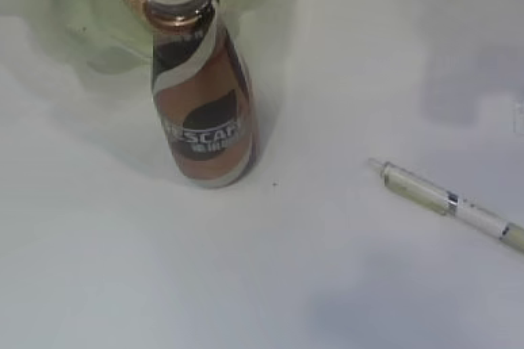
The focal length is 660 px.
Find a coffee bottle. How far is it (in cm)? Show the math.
Location: (201, 84)
Edge pixels: (152, 83), (245, 68)
Apparent size = √((245 - 152)² + (83 - 68)²) = 94 px
Real size ≈ 5.1 cm
Distance = focal length · real size / apparent size = 660 · 5.1 / 94 = 35.8 cm
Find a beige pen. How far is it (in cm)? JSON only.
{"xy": [408, 185], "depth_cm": 41.7}
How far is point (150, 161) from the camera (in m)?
0.456
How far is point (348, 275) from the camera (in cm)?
40.7
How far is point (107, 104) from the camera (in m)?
0.479
